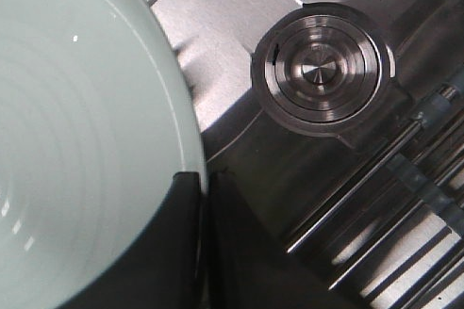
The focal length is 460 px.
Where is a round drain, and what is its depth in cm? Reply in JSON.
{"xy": [321, 67], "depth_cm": 46.8}
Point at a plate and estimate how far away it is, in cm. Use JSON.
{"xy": [52, 130], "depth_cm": 15.3}
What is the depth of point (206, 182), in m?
0.108
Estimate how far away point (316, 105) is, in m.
0.458
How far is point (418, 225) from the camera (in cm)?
37.6
